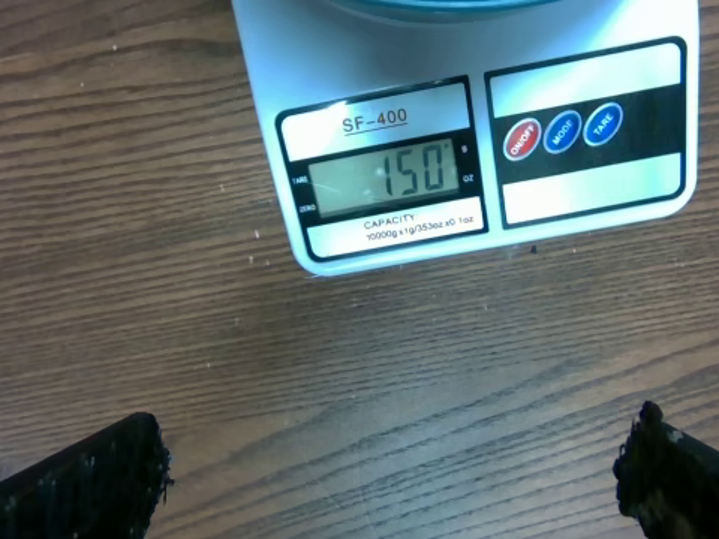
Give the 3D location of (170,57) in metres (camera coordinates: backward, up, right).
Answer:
(-0.193, 0.081, -0.072)

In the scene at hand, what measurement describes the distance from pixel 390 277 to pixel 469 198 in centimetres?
4.8

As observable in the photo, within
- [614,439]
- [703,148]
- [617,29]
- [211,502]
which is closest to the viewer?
[617,29]

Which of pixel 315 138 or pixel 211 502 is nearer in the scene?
pixel 315 138

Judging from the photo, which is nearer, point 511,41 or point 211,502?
point 511,41

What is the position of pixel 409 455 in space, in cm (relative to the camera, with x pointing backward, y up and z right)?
(-21.7, -8.4, 2.3)

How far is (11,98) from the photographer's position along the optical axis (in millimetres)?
202

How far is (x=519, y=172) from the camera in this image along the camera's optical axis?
17.2 centimetres

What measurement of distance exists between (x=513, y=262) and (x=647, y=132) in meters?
0.068

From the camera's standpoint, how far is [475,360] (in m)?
0.205

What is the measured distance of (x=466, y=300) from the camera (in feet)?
0.657

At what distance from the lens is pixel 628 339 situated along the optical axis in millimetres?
197

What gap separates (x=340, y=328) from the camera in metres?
0.208

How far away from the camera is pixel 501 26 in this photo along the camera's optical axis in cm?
15.8

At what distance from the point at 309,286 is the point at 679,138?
5.94 inches

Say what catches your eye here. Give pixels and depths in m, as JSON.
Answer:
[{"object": "scale", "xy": [589, 177], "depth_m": 0.170}]

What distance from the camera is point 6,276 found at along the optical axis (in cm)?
21.7

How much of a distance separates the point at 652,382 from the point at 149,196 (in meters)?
0.226
